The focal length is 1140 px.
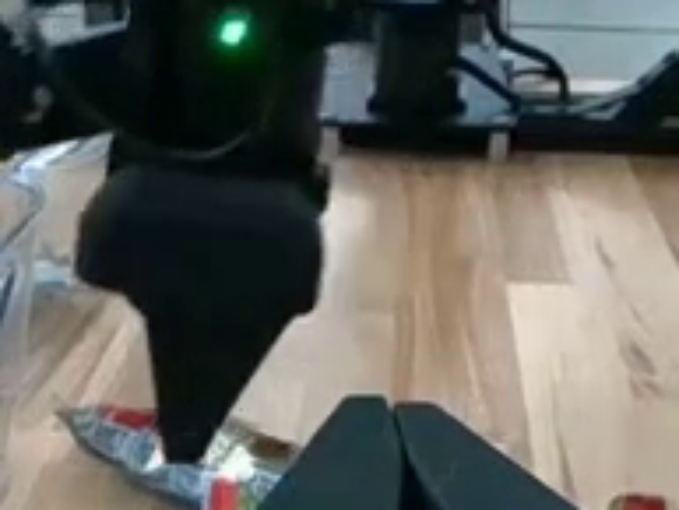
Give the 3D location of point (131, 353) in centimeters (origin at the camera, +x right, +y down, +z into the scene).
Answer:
(-9.1, 4.3, 49.1)

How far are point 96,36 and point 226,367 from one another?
10.3 centimetres

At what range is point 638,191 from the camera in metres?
0.689

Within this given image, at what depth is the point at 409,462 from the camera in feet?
0.291

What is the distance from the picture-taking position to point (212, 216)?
278 millimetres

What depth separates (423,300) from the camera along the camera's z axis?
0.546 m

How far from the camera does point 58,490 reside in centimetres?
39.6

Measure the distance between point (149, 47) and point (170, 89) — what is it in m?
0.013

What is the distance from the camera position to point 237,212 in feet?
0.913

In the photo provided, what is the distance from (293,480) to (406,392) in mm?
382

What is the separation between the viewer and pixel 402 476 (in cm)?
8.7

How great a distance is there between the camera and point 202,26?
0.313m

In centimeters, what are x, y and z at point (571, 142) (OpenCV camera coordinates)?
(15.3, -7.5, 76.2)

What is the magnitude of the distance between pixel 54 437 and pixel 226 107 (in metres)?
0.170

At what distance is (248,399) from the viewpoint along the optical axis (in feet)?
1.505

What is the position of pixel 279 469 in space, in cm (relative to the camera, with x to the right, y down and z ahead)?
(-2.1, 7.2, 38.1)

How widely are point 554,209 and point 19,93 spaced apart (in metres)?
0.397

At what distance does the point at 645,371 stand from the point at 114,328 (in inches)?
9.15
